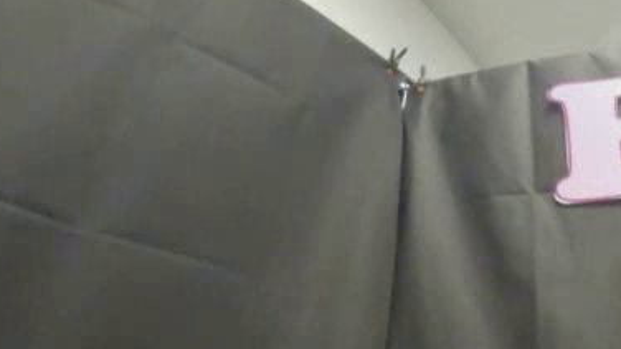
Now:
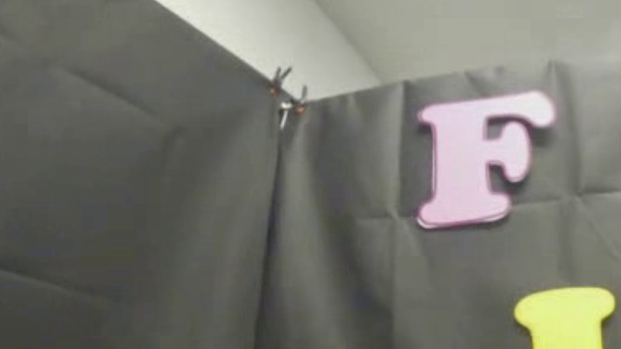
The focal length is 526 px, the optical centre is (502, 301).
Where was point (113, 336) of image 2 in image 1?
[249, 309]
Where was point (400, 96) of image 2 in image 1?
[524, 76]
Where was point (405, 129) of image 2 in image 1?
[534, 108]
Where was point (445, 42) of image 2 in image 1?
[543, 25]
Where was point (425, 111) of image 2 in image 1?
[554, 90]
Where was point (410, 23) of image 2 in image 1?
[507, 8]
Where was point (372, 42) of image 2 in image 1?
[469, 28]
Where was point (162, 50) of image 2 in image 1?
[282, 28]
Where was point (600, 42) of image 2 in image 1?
out of view
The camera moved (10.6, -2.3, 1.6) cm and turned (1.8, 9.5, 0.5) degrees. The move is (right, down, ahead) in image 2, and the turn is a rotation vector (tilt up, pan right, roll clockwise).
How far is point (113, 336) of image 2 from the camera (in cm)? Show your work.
Same point in image 1: (249, 309)
Lens distortion: too large to triangulate
Estimated depth ≈ 71.2 cm
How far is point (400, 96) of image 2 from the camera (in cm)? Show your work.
Same point in image 1: (524, 76)
Lens distortion: too large to triangulate
Estimated depth ≈ 124.2 cm
